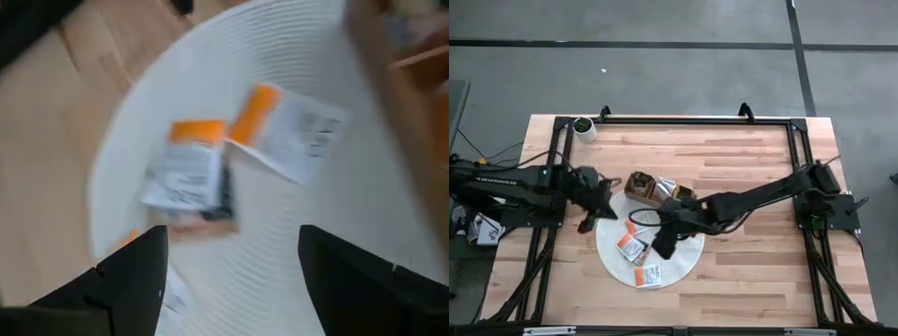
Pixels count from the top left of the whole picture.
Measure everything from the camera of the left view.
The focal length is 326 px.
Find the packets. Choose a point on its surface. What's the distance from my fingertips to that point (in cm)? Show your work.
Where the fingertips would meet: pixel (238, 238), depth ≈ 10.9 cm
Packets: pixel (193, 175), depth ≈ 28.2 cm
Forward = object depth - fingertip depth = 28.2 - 10.9 = 17.3 cm
Right of the fingertips ≈ -2.2 cm
Down from the fingertips ≈ -2.5 cm
Total distance = sqrt(forward^2 + right^2 + down^2) = sqrt(17.3^2 + (-2.2)^2 + (-2.5)^2) = 17.6 cm
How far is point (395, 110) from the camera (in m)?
0.232
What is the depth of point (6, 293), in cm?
32.0
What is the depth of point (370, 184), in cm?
23.8
